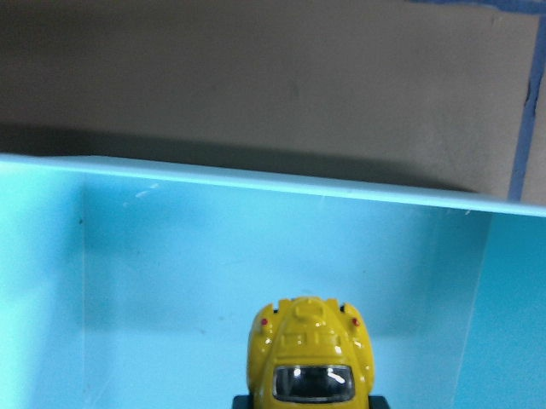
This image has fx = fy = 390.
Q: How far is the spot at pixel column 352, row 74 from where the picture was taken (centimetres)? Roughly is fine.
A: 27 centimetres.
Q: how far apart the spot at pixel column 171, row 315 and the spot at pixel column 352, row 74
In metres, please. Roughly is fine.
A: 0.22 metres.
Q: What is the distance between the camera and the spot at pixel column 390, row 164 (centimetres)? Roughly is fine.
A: 29 centimetres.
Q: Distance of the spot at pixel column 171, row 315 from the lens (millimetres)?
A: 301 millimetres.
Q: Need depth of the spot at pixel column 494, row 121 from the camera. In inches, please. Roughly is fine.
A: 11 inches.
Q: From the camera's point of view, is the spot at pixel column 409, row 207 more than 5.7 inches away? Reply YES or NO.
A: YES.
